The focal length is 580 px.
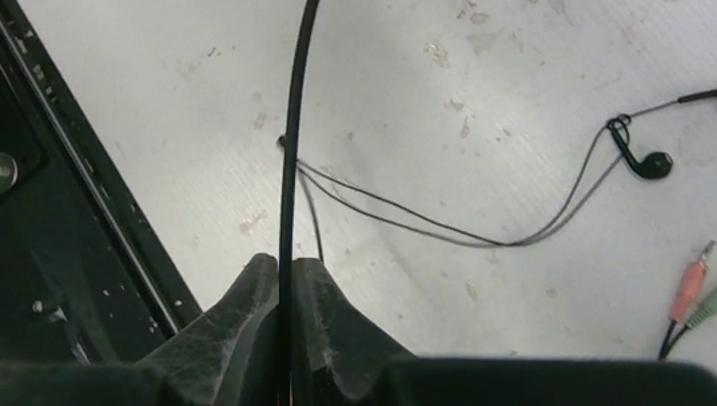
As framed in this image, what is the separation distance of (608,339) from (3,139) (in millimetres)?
439

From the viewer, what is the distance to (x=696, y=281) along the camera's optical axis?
1.086ft

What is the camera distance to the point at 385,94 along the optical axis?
373 millimetres

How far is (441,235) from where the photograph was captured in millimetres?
363

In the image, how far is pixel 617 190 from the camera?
0.346 meters

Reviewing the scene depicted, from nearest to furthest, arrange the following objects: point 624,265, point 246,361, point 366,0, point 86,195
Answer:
1. point 246,361
2. point 624,265
3. point 366,0
4. point 86,195

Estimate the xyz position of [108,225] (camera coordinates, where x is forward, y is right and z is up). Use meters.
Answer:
(0.410, -0.184, -0.016)

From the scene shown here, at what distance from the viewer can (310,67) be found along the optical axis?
1.259 feet

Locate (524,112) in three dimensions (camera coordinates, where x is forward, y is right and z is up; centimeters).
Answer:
(35.7, 9.8, 5.4)

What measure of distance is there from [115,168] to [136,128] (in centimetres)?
3.4

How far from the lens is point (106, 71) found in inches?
16.32

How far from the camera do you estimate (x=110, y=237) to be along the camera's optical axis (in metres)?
0.410

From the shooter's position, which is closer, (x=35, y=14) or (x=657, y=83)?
(x=657, y=83)

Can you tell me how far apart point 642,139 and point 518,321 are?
0.125m

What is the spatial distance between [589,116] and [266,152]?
199mm

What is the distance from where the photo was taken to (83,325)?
0.406 m

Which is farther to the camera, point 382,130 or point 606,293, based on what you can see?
point 382,130
